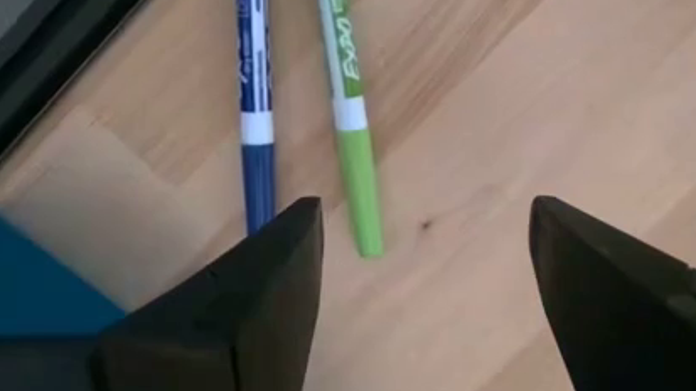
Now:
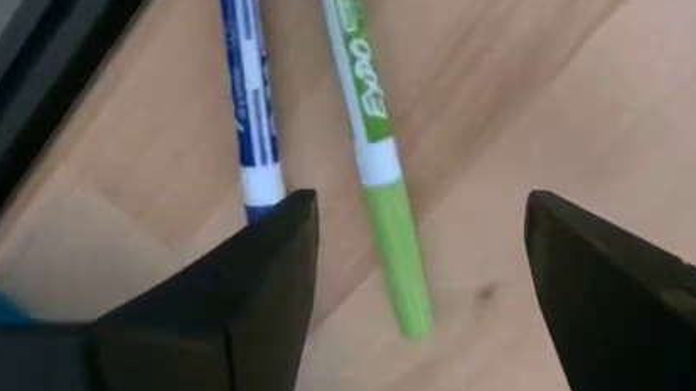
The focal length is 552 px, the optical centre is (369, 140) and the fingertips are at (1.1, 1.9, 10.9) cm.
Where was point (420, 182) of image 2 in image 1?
[381, 134]
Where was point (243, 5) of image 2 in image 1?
out of view
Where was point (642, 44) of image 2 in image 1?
[546, 39]
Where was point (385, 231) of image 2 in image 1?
[352, 169]
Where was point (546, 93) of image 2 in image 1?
[478, 70]
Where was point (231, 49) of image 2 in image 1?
[243, 17]
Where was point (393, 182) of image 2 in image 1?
[361, 130]
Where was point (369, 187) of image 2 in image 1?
[342, 132]
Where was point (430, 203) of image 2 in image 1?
[387, 150]
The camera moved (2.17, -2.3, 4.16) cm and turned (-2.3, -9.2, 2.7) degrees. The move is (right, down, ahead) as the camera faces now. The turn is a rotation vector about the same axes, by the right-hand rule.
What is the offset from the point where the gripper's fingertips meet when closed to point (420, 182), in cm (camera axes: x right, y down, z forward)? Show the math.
Same point in image 1: (381, 134)
Lens distortion: small
Corrected for the turn = (381, 134) rotated by (2.3, 9.2, -2.7) degrees = (470, 109)
Shift in y = 109 - 182 = -73 px
Pixels from centre = 109 - 140 = -31 px
Depth = (focal length * move down - pixels from centre * move ahead) / shift = (552 * (-2.3) - (-31) * 4.16) / (-73) = (-1269.6 - (-128.96)) / (-73) = -1140.64 / (-73) = 15.6 cm
Right of the camera = (x - centre x) * depth / focal length = (420 - 369) * 15.6 / 552 = 1.4 cm
Down from the camera = (y - centre y) * depth / focal length = (182 - 140) * 15.6 / 552 = 1.2 cm
Offset = (right, down, depth) - fingertips = (1.4, 1.2, 15.6) - (1.1, 1.9, 10.9) = (0.3, -0.7, 4.7) cm
If I closed now, would that point be between the fingertips? no
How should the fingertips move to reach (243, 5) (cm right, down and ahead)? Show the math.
Same point in image 1: out of view, so can't triangulate
Depth ≈ 14.1 cm
Right of the camera = (x - centre x) * depth / focal length = (243 - 369) * 14.1 / 552 = -3.2 cm
Down from the camera = (y - centre y) * depth / focal length = (5 - 140) * 14.1 / 552 = -3.4 cm
Offset = (right, down, depth) - fingertips = (-3.2, -3.4, 14.1) - (1.1, 1.9, 10.9) = (-4.3, -5.3, 3.2) cm
If I closed now, would that point be between the fingertips? no
